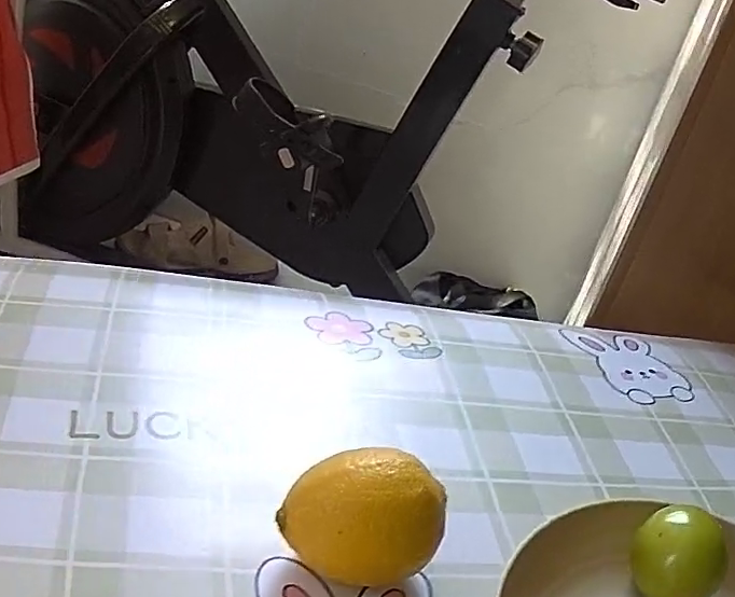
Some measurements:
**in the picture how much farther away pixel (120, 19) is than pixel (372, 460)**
78.0 centimeters more distance.

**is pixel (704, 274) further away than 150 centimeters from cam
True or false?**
false

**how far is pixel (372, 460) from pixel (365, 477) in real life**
Just about 0.9 centimeters.

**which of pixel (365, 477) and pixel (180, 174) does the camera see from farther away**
Pixel (180, 174) is more distant.

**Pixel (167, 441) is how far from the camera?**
About 35.9 centimeters.

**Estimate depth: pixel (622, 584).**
Approximately 33.2 centimeters.

